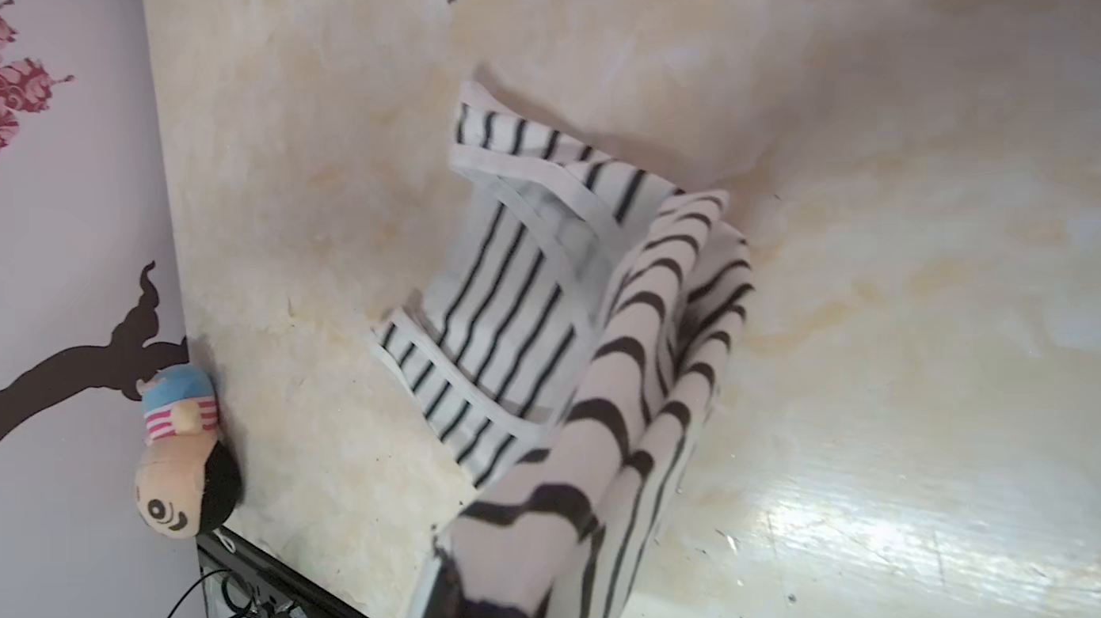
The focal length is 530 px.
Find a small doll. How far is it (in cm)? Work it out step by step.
Pixel: (188, 472)
Opposite edges: (153, 378), (202, 532)
Size in pixels = sqrt((202 - 153)^2 + (532 - 378)^2) = 162 px
True size ≈ 16.5 cm
Distance from the camera = focal length * true size / size in pixels = 530 * 16.5 / 162 = 54.0 cm
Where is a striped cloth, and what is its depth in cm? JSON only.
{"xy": [557, 353], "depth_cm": 27.5}
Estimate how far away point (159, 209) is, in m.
0.733
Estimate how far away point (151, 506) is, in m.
0.543
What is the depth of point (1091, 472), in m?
0.156
